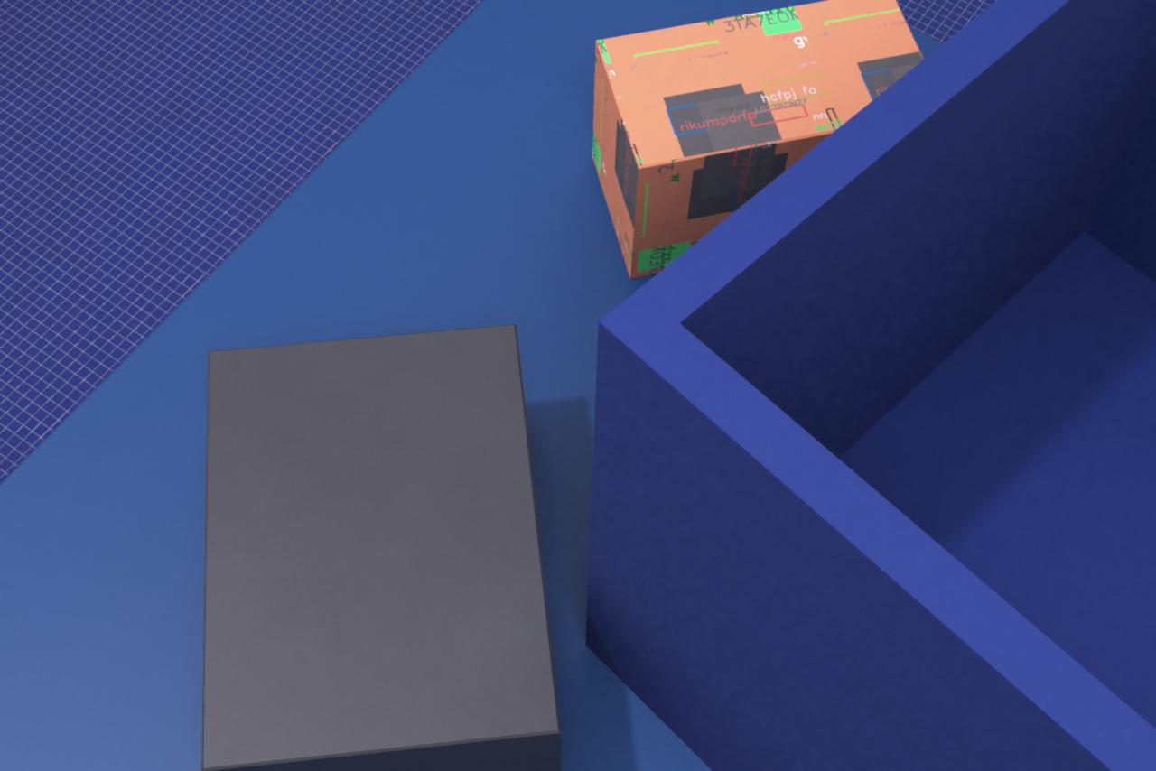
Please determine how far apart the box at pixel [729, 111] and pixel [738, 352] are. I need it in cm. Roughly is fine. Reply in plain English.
As the crow flies, the box at pixel [729, 111] to pixel [738, 352] is 20 cm.

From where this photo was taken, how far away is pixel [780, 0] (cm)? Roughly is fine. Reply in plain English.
The camera is separated from pixel [780, 0] by 72 cm.

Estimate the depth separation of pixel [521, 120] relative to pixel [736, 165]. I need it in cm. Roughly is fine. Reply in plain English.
From the viewpoint, pixel [521, 120] is farther than pixel [736, 165] by approximately 10 cm.

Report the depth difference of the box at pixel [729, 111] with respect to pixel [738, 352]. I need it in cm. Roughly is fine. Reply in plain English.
The distance from the camera to the box at pixel [729, 111] minus the distance to pixel [738, 352] comes out to 17 cm.

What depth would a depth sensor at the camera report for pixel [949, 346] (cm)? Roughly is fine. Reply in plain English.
Pixel [949, 346] appears at a camera distance of 60 cm.

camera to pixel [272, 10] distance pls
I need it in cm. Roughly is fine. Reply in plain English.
Pixel [272, 10] sits 165 cm from the camera.

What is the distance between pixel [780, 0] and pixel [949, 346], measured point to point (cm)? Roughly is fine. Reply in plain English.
The Euclidean distance from pixel [780, 0] to pixel [949, 346] measures 21 cm.

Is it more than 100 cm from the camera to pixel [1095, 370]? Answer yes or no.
no

